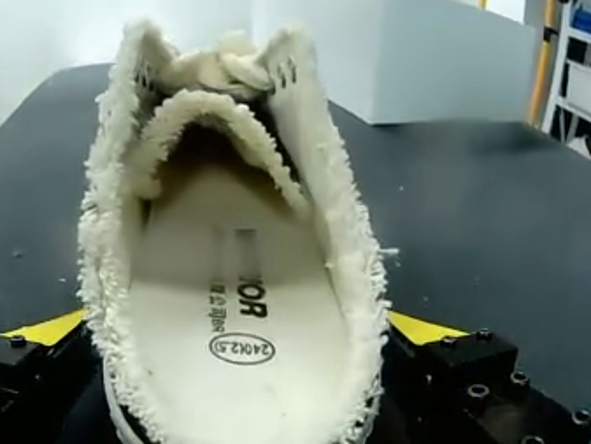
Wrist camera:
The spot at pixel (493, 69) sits 38 cm from the camera.
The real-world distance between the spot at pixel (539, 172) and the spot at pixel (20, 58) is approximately 157 cm.
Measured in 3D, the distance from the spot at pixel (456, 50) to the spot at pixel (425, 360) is 37 cm.
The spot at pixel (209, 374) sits 8 cm from the camera.
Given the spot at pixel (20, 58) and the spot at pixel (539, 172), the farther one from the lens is the spot at pixel (20, 58).
